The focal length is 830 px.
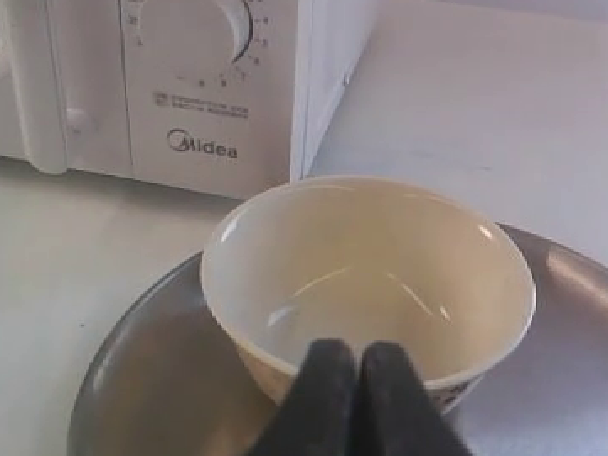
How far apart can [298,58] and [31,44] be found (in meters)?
0.120

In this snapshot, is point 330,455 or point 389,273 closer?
point 330,455

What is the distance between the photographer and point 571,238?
45.9 centimetres

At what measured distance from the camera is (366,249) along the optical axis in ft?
1.268

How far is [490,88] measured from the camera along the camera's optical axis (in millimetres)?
608

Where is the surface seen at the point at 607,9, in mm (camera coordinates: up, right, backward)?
(219, 303, -807)

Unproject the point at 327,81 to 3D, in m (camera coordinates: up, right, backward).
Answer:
(0.084, 0.013, -0.472)

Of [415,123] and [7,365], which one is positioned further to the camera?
[415,123]

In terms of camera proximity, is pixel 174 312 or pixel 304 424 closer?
pixel 304 424

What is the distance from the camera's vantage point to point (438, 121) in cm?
56.0

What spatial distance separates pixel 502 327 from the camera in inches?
12.56

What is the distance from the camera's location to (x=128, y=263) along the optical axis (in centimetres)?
42.1

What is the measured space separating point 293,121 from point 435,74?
250 mm

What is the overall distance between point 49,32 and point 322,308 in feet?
0.573

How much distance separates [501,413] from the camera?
1.130 ft

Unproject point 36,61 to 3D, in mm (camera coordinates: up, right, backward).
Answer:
(76, -122, -386)

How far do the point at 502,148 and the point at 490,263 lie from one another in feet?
0.675

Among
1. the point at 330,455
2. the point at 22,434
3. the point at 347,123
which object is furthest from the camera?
the point at 347,123

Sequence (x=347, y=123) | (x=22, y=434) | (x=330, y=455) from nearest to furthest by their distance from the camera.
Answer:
(x=330, y=455)
(x=22, y=434)
(x=347, y=123)

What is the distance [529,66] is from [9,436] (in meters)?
0.474

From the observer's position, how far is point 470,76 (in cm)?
62.2

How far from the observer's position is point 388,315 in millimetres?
378

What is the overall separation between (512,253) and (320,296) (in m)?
0.092
